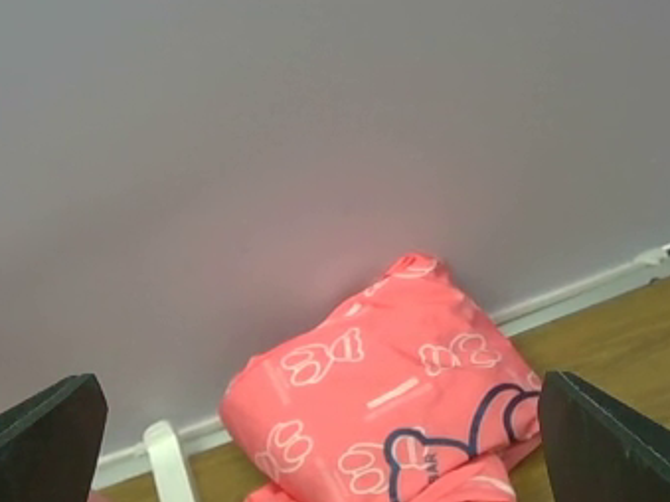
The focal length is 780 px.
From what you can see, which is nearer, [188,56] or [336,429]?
[188,56]

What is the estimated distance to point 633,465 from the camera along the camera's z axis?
9.9cm

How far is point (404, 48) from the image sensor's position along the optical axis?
55.4 cm

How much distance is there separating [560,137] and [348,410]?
0.277 metres

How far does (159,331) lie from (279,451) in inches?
6.31

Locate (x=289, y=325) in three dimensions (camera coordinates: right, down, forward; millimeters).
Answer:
(-41, 67, 695)

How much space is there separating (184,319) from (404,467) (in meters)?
0.234

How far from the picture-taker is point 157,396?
2.342ft

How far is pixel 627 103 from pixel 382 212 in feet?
0.702

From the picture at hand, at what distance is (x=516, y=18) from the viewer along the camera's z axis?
55.7 centimetres

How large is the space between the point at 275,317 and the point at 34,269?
7.99 inches

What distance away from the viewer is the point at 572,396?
12.8 cm

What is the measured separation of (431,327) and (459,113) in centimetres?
16.9

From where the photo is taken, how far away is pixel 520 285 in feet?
2.368

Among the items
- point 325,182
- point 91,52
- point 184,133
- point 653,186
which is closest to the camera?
point 91,52

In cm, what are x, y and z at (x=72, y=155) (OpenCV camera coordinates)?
(-18.6, -6.7, 55.4)

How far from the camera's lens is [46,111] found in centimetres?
53.1

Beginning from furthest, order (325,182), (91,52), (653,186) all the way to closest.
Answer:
1. (653,186)
2. (325,182)
3. (91,52)

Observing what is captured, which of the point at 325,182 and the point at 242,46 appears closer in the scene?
the point at 242,46

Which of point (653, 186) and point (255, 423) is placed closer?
point (255, 423)

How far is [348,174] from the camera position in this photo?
24.00 inches

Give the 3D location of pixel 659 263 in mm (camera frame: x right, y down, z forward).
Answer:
(302, 12, 717)

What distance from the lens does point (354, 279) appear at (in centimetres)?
67.8
